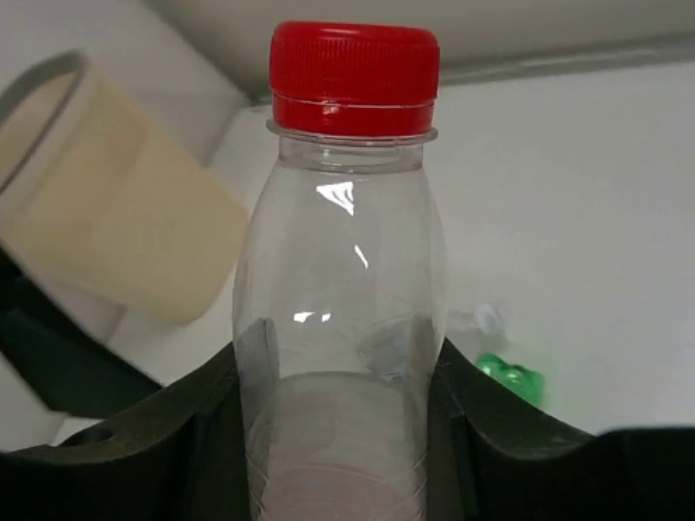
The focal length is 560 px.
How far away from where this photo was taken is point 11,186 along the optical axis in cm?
54.6

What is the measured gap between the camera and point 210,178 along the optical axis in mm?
761

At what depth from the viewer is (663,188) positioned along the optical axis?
485 mm

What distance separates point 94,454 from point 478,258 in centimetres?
52.2

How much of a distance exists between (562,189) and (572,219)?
0.038 meters

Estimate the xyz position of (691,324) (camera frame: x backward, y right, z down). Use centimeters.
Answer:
(-42.0, 26.8, 5.0)

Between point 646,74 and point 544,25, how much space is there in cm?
13.9

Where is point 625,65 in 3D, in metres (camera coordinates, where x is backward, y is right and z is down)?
(-0.576, 0.297, -0.209)

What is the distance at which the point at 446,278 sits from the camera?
569mm

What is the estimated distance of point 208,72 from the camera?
3.221 feet

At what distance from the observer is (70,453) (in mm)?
65

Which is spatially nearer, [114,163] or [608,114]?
[608,114]

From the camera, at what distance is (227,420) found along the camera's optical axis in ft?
0.298

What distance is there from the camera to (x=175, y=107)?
3.089ft

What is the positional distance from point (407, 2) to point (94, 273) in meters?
0.507

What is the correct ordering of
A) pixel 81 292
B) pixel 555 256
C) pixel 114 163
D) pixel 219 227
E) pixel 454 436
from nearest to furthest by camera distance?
pixel 454 436 → pixel 555 256 → pixel 114 163 → pixel 219 227 → pixel 81 292

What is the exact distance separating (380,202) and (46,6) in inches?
34.72

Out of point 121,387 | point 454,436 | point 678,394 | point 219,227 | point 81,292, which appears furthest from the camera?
point 81,292

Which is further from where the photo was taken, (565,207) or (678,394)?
(565,207)

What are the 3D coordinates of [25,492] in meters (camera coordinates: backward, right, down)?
(-0.044, -0.025, 0.018)

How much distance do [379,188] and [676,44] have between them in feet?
1.969

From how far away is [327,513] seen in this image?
11.2cm
